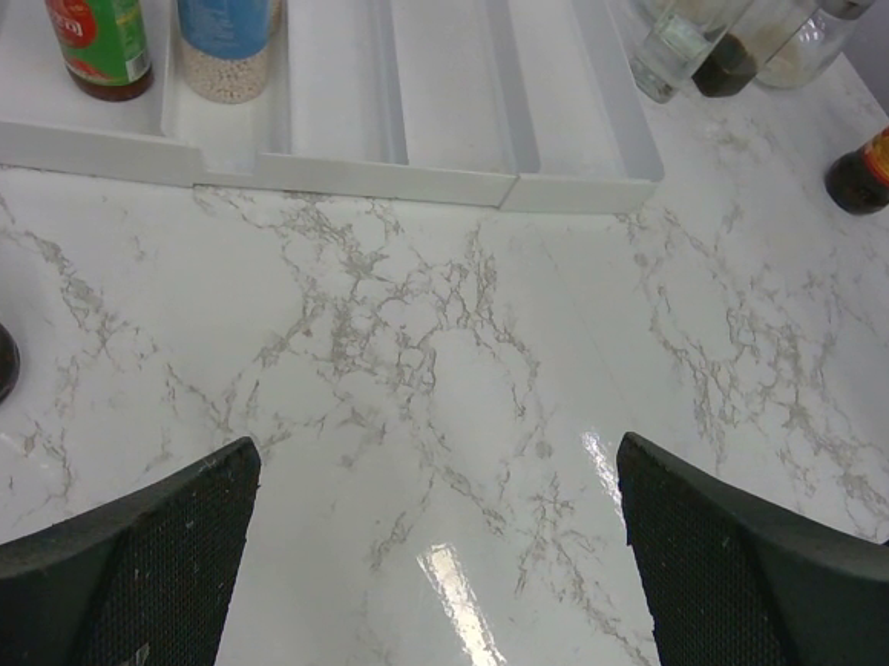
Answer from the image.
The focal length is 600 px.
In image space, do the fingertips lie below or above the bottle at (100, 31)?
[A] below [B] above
A
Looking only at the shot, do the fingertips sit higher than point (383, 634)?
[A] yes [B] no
A
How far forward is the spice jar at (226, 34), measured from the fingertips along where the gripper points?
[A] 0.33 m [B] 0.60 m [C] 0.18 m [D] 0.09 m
A
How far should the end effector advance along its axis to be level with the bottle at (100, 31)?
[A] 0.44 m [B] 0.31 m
B
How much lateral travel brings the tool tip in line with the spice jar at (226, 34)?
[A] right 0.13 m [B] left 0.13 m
B
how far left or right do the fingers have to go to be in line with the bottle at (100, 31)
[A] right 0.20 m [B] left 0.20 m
B
